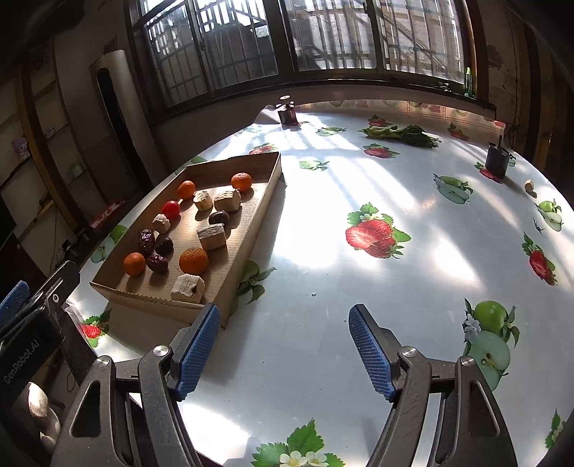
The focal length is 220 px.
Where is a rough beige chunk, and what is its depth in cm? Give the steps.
Position in the image: (228, 201)
Opposite edges: (213, 204), (240, 199)
Size in the image = √((240 − 213)² + (204 − 199)²) = 27 px
Physical size ≈ 3.8 cm
Depth = focal length × physical size / size in the image = 220 × 3.8 / 27 = 31.0 cm
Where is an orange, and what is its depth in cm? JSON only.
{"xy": [194, 260], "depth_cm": 21.3}
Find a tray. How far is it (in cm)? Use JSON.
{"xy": [150, 299], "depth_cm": 16.6}
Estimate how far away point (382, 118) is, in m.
0.556
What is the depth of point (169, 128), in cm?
157.8
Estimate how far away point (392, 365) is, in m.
0.065
